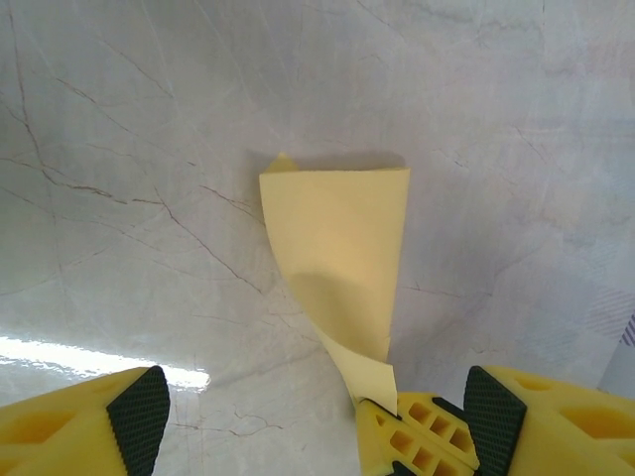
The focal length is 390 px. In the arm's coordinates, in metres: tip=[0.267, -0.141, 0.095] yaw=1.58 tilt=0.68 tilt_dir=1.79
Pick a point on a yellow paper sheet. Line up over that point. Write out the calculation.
Yellow paper sheet: at (333, 222)
Spot straight below the gripper: (188, 280)
Error right in the image ≈ 0.067 m
Error up in the image ≈ 0.012 m
Image right, in the arm's axes = (cos(yaw), sin(yaw)) = (cos(1.58), sin(1.58)) = (-0.009, 1.000)
Image up, in the arm's axes = (-sin(yaw), cos(yaw)) = (-1.000, -0.009)
Move = error right × image right + error up × image up = 0.067 × (-0.009, 1.000) + 0.012 × (-1.000, -0.009) = (-0.013, 0.067) m
Goal = tip + move = (0.267, -0.141) + (-0.013, 0.067) = (0.254, -0.074) m
Distance to move = √((-0.013)² + 0.067²) = 0.068 m
Lined up before the move (within 0.02 m)? 0.068 ≥ 0.02, so no
